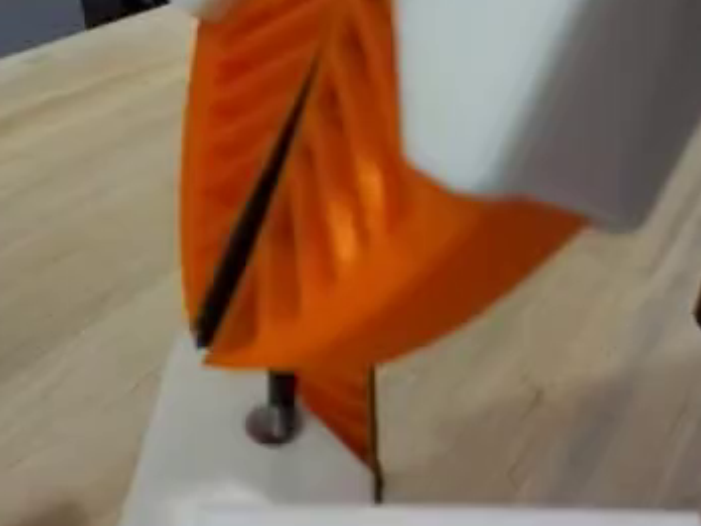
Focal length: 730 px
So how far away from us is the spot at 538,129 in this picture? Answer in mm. ~83 mm
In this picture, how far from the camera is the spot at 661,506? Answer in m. ~0.33 m
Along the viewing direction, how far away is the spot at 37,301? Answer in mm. ~408 mm
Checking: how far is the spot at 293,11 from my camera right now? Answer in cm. ~13 cm
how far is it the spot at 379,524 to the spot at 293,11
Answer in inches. ~4 in
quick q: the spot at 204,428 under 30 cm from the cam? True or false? True
